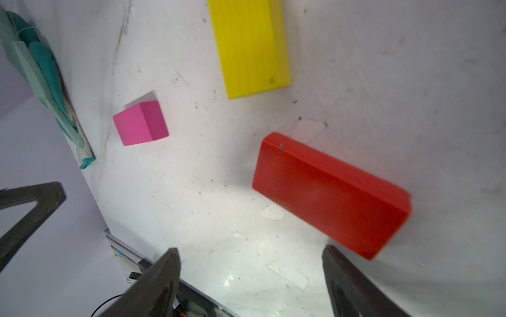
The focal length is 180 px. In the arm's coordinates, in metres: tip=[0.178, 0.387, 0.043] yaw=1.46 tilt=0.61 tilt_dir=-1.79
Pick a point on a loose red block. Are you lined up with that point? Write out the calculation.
Loose red block: at (332, 194)
Spot straight below the gripper: (275, 223)
Offset right in the picture ~ 0.030 m
Offset up in the picture ~ 0.041 m
Picture right, in the arm's axes = (cos(yaw), sin(yaw)) = (cos(1.46), sin(1.46)) = (0.111, 0.994)
Picture up, in the arm's axes = (-sin(yaw), cos(yaw)) = (-0.994, 0.111)
Move = offset right * picture right + offset up * picture up = 0.030 * (0.111, 0.994) + 0.041 * (-0.994, 0.111) = (-0.037, 0.034) m
New position = tip + move = (0.178, 0.387) + (-0.037, 0.034) = (0.141, 0.421) m
Length of the move = sqrt((-0.037)**2 + 0.034**2) = 0.050 m
Lined up (within 0.02 m)? 0.050 >= 0.02, so no
